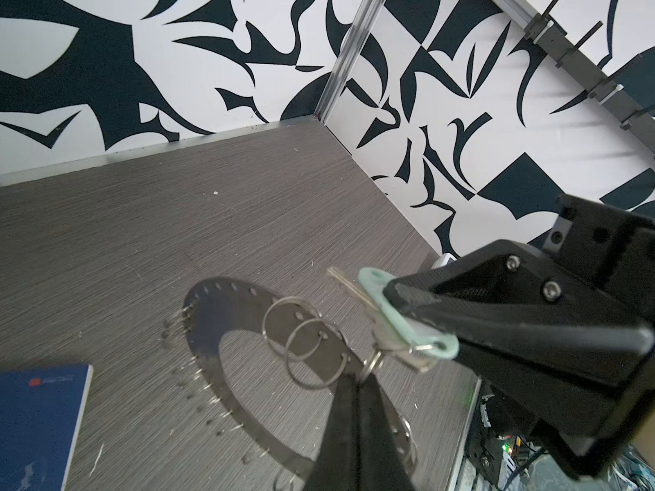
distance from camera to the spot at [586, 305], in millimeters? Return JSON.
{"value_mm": 86}
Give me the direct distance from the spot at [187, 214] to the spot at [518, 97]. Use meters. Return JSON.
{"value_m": 0.672}
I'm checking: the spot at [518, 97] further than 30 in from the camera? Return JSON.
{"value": false}
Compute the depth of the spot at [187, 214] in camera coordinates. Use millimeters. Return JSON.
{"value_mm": 476}
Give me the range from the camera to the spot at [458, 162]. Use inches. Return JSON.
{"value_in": 25.7}
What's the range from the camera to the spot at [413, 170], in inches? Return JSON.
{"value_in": 29.1}
